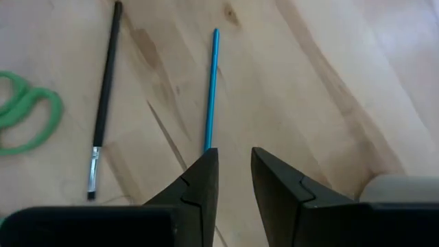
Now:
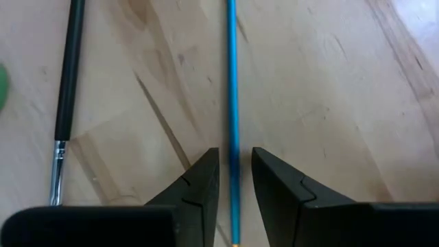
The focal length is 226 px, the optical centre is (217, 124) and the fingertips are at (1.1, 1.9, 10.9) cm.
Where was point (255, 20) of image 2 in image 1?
[228, 64]
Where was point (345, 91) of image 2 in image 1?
[291, 110]
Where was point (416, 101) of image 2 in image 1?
[341, 116]
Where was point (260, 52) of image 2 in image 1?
[232, 85]
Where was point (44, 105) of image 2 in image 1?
[85, 123]
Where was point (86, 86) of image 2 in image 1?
[114, 109]
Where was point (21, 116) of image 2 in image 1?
[69, 132]
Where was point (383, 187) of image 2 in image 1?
[321, 174]
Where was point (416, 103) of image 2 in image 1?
[341, 117]
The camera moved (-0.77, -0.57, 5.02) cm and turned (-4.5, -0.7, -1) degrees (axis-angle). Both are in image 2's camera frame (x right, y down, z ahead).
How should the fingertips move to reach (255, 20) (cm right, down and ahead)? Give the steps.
Same point in image 1: (228, 64)
Lens distortion: small
Corrected for the turn = (228, 64) rotated by (4.5, 0.7, 1) degrees = (232, 45)
Disparity in y = 45 − 20 = 25 px
Pixels from centre = 45 − 124 = -79 px
Depth = (focal length × move down − pixels from centre × move ahead) ÷ disparity = (226 × (-0.57) − (-79) × 5.02) ÷ 25 = (-128.82 − (-396.58)) ÷ 25 = 267.76 ÷ 25 = 10.7 cm
Right of the camera = (x − centre x) × depth ÷ focal length = (255 − 217) × 10.7 ÷ 226 = 1.8 cm
Down from the camera = (y − centre y) × depth ÷ focal length = (20 − 124) × 10.7 ÷ 226 = -4.9 cm
From the fingertips = (right, down, depth) − fingertips = (1.8, -4.9, 10.7) − (1.1, 1.9, 10.9) = (0.7, -6.8, -0.2) cm
Between the fingers? no
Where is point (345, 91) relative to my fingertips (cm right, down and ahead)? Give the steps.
Same point in image 1: (291, 110)
Lens distortion: small
Corrected for the turn = (291, 110) rotated by (4.5, 0.7, 1) degrees = (295, 93)
Disparity in x = 295 − 345 = -50 px
Pixels from centre = 295 − 217 = 78 px
Depth = (focal length × move right − pixels from centre × move ahead) ÷ disparity = (226 × (-0.77) − 78 × 5.02) ÷ (-50) = (-174.02 − 391.56) ÷ (-50) = -565.58 ÷ (-50) = 11.3 cm
Right of the camera = (x − centre x) × depth ÷ focal length = (345 − 217) × 11.3 ÷ 226 = 6.4 cm
Down from the camera = (y − centre y) × depth ÷ focal length = (91 − 124) × 11.3 ÷ 226 = -1.7 cm
From the fingertips = (right, down, depth) − fingertips = (6.4, -1.7, 11.3) − (1.1, 1.9, 10.9) = (5.3, -3.6, 0.4) cm
Between the fingers? no
